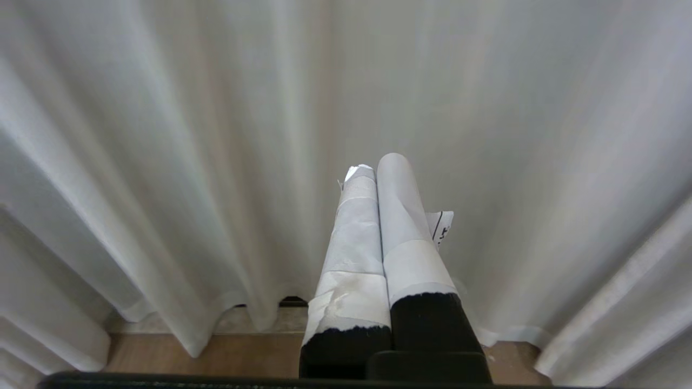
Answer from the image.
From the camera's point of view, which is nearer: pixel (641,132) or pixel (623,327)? Pixel (641,132).
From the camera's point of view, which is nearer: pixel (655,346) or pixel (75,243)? Pixel (655,346).
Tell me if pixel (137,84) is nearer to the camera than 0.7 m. Yep.
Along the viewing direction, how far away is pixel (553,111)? Approximately 0.500 m.
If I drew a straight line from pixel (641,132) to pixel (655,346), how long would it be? Approximately 0.368 m.
